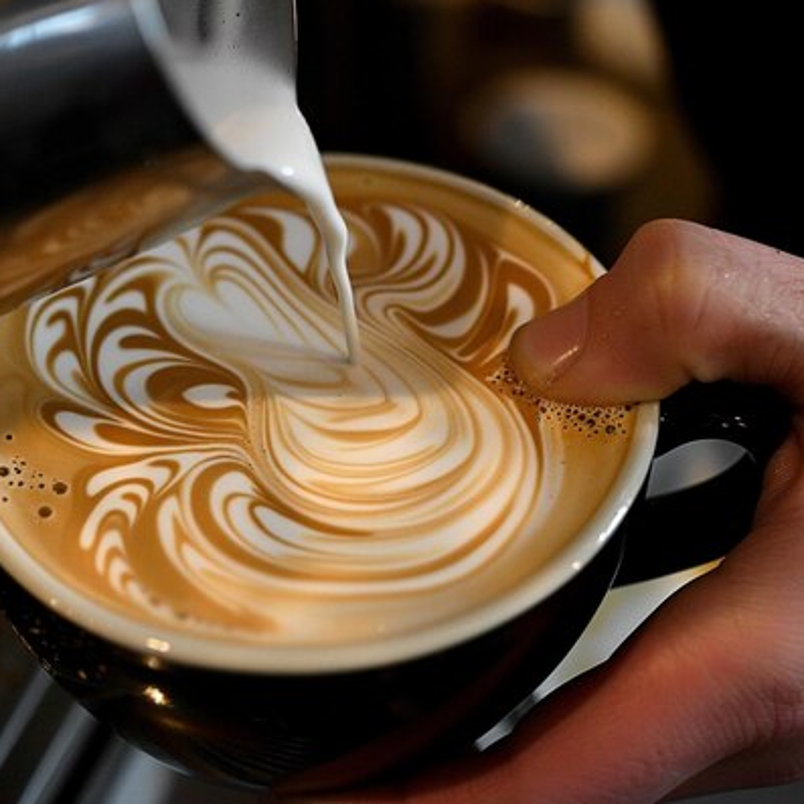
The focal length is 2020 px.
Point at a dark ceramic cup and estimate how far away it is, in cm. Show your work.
Location: (367, 675)
Endpoints: (51, 675), (744, 523)
Size in the image = √((744 - 51)² + (675 - 523)²) = 709 px
Physical size ≈ 10.3 cm
Distance = focal length · physical size / size in the image = 2020 · 10.3 / 709 = 29.3 cm
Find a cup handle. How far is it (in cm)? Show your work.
Location: (713, 497)
Endpoints: (645, 580), (756, 387)
Size in the image = √((756 - 645)² + (580 - 387)²) = 223 px
Physical size ≈ 3.6 cm
Distance = focal length · physical size / size in the image = 2020 · 3.6 / 223 = 32.6 cm
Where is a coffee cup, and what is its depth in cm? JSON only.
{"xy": [316, 485], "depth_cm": 31.3}
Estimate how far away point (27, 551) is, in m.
0.297
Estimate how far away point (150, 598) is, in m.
0.292
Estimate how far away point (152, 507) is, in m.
0.308
